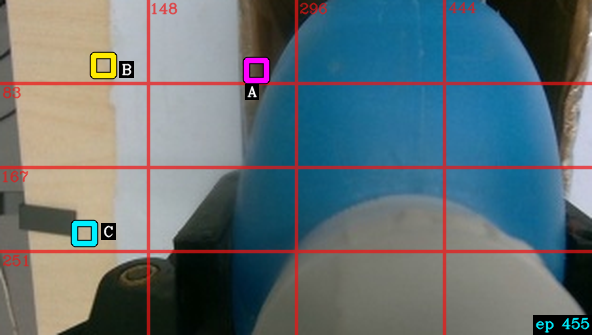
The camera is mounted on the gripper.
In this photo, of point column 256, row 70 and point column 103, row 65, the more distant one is point column 103, row 65.
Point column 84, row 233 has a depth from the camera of 0.34 metres.
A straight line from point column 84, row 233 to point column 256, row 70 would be 0.28 metres long.
